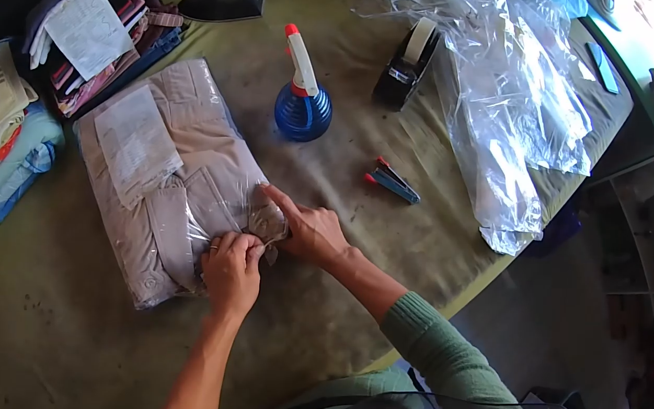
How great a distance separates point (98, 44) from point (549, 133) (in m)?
0.814

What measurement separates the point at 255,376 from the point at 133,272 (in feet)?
0.762

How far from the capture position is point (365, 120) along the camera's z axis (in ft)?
1.725

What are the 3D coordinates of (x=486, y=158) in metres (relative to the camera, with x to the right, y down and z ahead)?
(0.279, -0.084, 0.510)

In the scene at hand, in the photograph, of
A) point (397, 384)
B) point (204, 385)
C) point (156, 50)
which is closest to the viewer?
point (204, 385)

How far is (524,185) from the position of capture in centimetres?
49.4

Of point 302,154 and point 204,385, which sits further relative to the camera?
point 302,154

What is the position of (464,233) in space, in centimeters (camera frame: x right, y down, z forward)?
(22.6, 4.3, 49.4)

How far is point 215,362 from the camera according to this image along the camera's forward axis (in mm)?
314

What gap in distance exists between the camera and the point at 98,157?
1.302ft

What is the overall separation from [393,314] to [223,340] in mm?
202

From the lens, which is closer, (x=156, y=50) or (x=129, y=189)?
(x=129, y=189)

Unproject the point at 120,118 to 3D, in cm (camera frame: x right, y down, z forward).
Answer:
(-31.0, -14.0, 40.7)

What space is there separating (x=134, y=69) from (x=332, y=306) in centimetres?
55.3

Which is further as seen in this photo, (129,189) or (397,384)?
(397,384)

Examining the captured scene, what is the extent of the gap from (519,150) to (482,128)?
0.088 m

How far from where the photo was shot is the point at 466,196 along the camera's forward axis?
0.504 meters

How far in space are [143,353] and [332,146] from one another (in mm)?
451

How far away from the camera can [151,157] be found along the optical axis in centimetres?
40.2

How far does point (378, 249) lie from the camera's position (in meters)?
0.482

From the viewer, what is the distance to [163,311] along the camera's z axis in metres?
0.431

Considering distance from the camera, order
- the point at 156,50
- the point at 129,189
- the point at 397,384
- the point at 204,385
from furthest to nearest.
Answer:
the point at 156,50 → the point at 397,384 → the point at 129,189 → the point at 204,385

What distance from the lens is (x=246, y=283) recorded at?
1.245 ft
